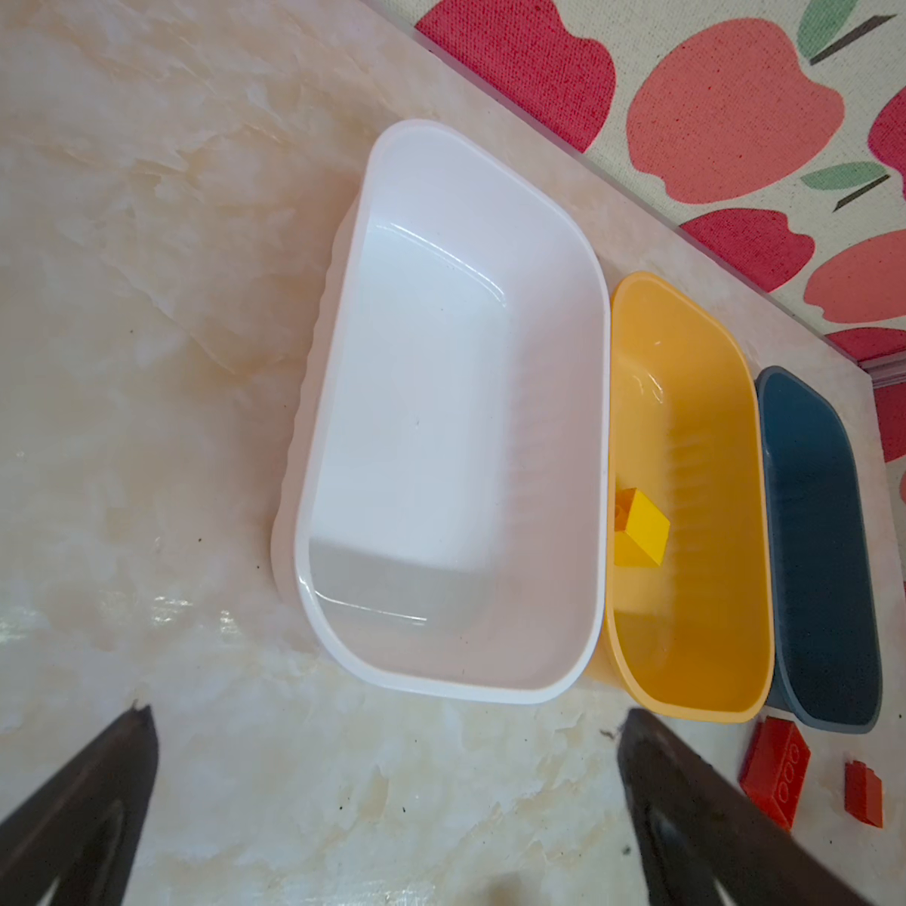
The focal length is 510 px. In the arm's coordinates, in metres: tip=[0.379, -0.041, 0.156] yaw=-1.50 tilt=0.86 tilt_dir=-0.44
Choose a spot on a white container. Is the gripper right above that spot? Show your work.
White container: at (439, 536)
Going straight down, the gripper lands at: (215, 652)
Gap right in the image ≈ 0.117 m
Gap up in the image ≈ 0.051 m
Image right, in the arm's axes = (cos(yaw), sin(yaw)) = (cos(-1.50), sin(-1.50)) = (0.071, -0.997)
Image up, in the arm's axes = (-sin(yaw), cos(yaw)) = (0.997, 0.071)
Move = gap right · image right + gap up · image up = 0.117 · (0.071, -0.997) + 0.051 · (0.997, 0.071) = (0.059, -0.113) m
New position = tip + move = (0.379, -0.041) + (0.059, -0.113) = (0.438, -0.154) m
Length of the move = √(0.059² + (-0.113)²) = 0.127 m
Lined up (within 0.02 m)? 0.127 ≥ 0.02, so no
